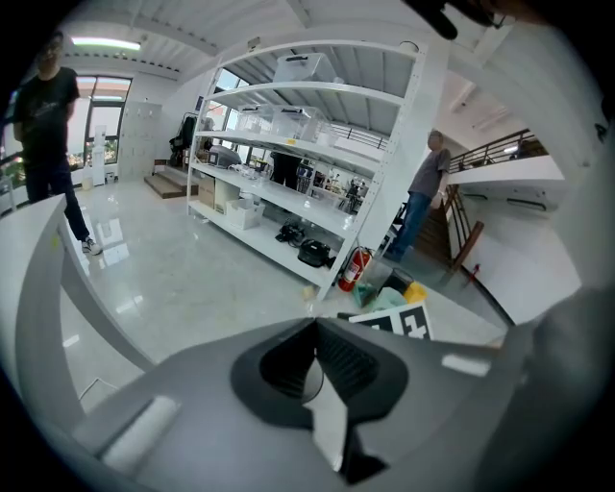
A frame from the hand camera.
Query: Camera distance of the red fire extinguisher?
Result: 1.18 metres
